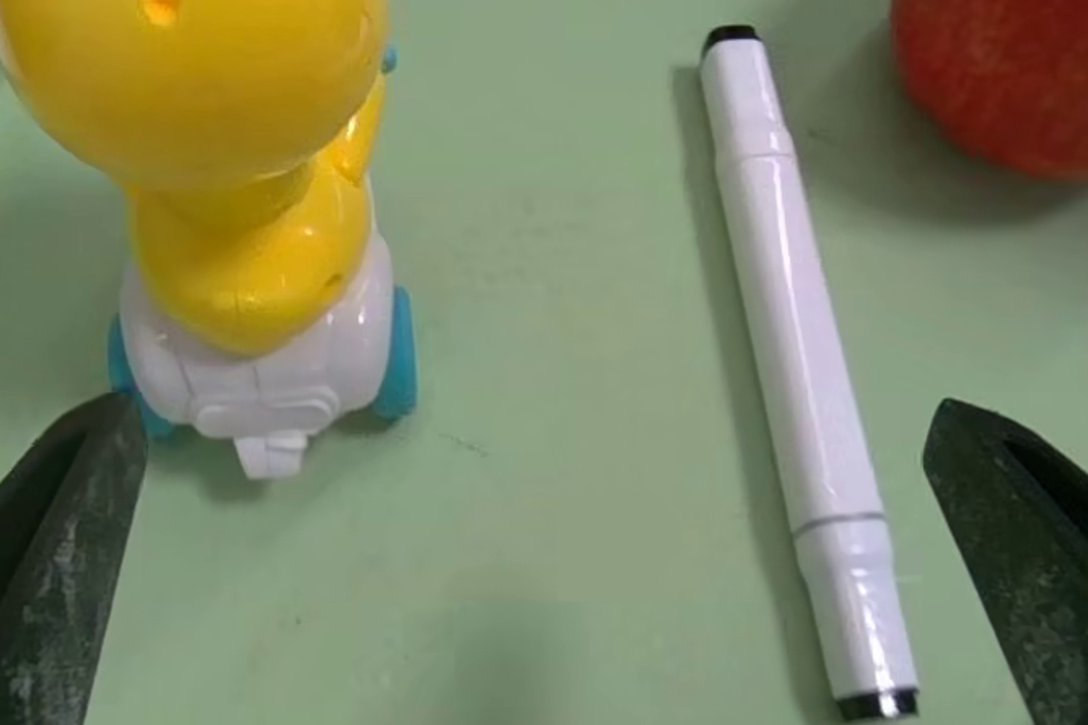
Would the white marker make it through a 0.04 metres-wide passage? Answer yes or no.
Yes
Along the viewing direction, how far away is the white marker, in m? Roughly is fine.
0.20 metres
